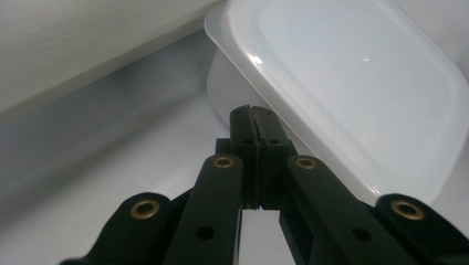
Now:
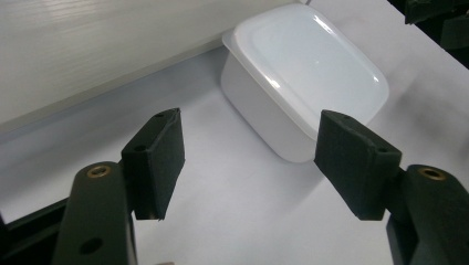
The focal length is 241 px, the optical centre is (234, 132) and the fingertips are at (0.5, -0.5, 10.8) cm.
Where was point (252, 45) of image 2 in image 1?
[258, 34]
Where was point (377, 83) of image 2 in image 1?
[458, 96]
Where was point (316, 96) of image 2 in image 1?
[367, 120]
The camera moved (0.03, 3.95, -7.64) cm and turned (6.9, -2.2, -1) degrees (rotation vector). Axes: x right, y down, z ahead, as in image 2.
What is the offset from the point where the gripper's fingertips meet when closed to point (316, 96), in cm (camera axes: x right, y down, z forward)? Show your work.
Match in image 1: (367, 120)
Lens distortion: small
With the camera's turn undone = (367, 120) rotated by (-6.9, 2.2, 1) degrees = (380, 152)
Disparity in x = 380 − 316 = 64 px
Pixels from centre = 380 − 234 = 146 px
Depth = (focal length × move right − pixels from centre × move ahead) ÷ disparity = (241 × 0.03 − 146 × (-7.64)) ÷ 64 = (7.23 − (-1115.44)) ÷ 64 = 1122.67 ÷ 64 = 17.5 cm
Right of the camera = (x − centre x) × depth ÷ focal length = (316 − 234) × 17.5 ÷ 241 = 6.0 cm
Down from the camera = (y − centre y) × depth ÷ focal length = (96 − 132) × 17.5 ÷ 241 = -2.6 cm
From the fingertips = (right, down, depth) − fingertips = (6.0, -2.6, 17.5) − (0.5, -0.5, 10.8) = (5.5, -2.1, 6.7) cm
Is that point where the fingertips would close? no
